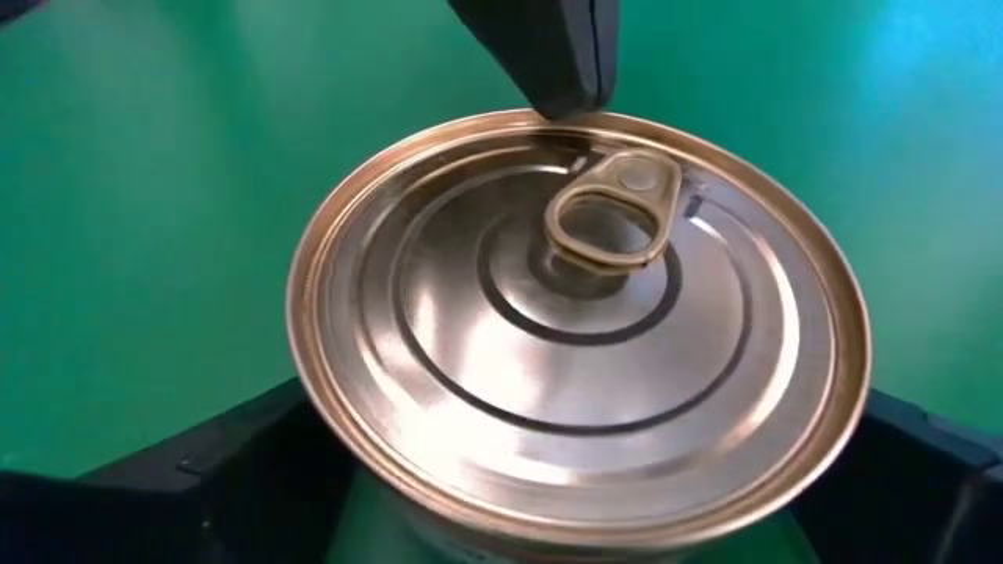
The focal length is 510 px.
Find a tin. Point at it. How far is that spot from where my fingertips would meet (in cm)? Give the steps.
Where the fingertips would meet: at (553, 370), depth: about 10.9 cm
Tin: at (580, 329), depth: about 7.7 cm
Ahead = object depth - fingertip depth = 7.7 - 10.9 = -3.2 cm
Right of the fingertips: about 0.1 cm
Down from the fingertips: about -1.1 cm
Distance = sqrt(ahead^2 + right^2 + down^2) = sqrt((-3.2)^2 + 0.1^2 + (-1.1)^2) = 3.4 cm
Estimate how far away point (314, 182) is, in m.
0.162
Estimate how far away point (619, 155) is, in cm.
9.7
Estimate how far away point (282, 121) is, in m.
0.186
